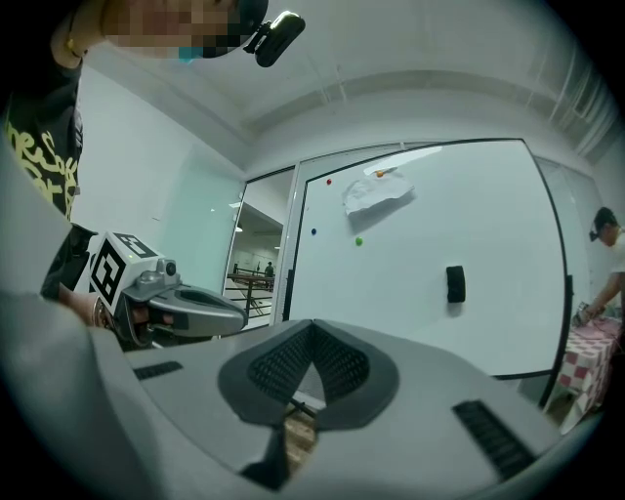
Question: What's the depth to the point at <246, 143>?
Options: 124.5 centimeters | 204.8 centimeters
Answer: 204.8 centimeters

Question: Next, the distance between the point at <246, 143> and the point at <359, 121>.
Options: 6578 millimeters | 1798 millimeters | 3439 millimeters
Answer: 1798 millimeters

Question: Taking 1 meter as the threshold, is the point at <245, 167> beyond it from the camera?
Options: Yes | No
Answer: Yes

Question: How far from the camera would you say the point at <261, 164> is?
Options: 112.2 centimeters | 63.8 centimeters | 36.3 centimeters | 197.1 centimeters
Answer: 197.1 centimeters

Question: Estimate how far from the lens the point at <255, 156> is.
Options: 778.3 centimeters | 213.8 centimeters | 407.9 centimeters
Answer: 213.8 centimeters

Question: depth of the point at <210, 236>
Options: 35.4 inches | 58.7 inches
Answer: 58.7 inches

